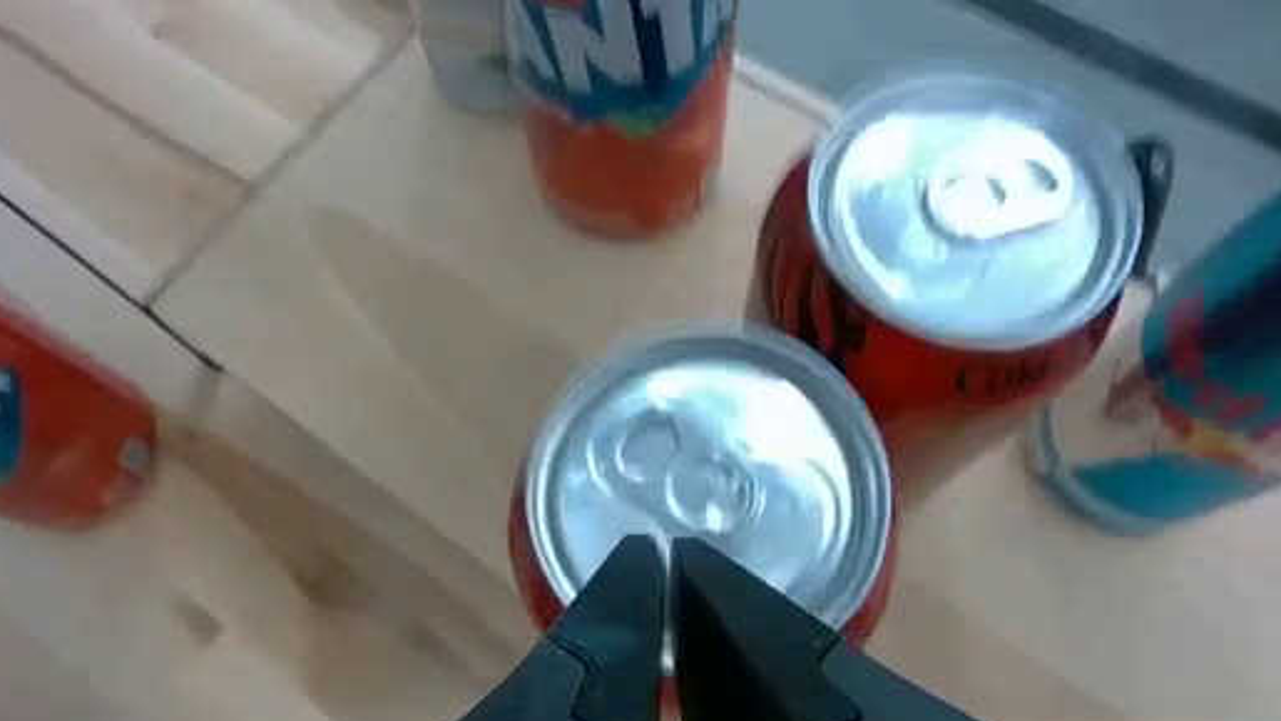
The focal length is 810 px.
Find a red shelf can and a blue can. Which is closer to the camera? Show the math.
Red shelf can: pixel (710, 473), depth ~ 11.8 cm
Blue can: pixel (1252, 324), depth ~ 15.2 cm
Depths: 11.8 < 15.2
Closer to the camera: red shelf can
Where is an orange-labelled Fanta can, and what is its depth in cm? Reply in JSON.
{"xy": [628, 100], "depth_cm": 21.0}
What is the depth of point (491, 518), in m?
0.249
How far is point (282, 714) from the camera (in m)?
0.278
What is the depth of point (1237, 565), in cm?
23.0
